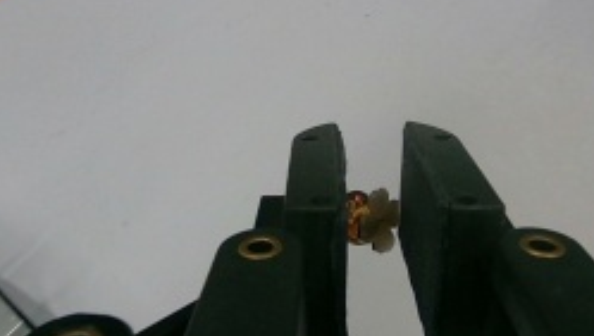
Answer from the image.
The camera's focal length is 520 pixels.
<question>depth from camera for the tiny brass-coloured flower-shaped fitting
Use a full sentence.</question>
<answer>From the viewpoint of this photo, the tiny brass-coloured flower-shaped fitting is 10.2 centimetres away.</answer>
<question>How far would I have to move to get from the spot at pixel (58, 172) to the spot at pixel (583, 70) in a straight line? Use a full sentence.</question>
<answer>The spot at pixel (58, 172) and the spot at pixel (583, 70) sit about 29.2 centimetres from each other.</answer>
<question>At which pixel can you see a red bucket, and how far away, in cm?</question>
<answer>I don't see any red bucket in this image.</answer>
